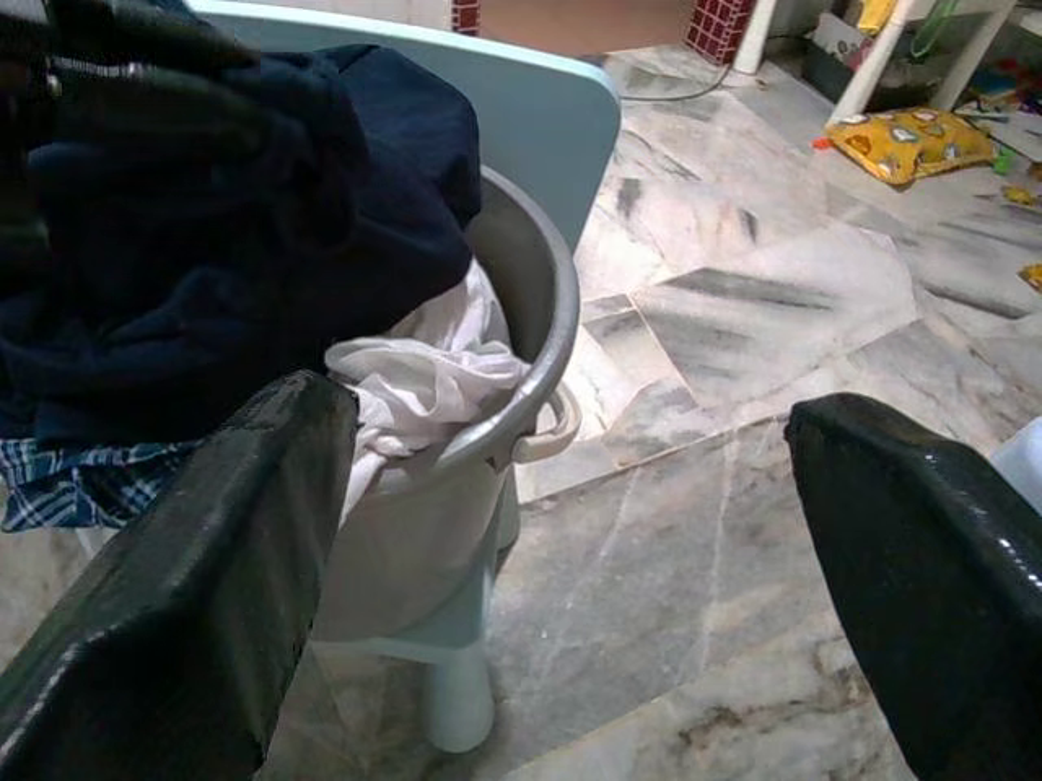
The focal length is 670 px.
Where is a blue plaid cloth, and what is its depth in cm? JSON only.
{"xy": [62, 487], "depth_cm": 27.8}
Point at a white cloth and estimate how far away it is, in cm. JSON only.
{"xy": [443, 370], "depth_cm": 32.1}
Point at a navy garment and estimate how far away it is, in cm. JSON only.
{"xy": [207, 277], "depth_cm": 28.4}
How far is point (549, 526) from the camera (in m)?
0.953
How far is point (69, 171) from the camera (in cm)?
24.9
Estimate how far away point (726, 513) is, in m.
1.001
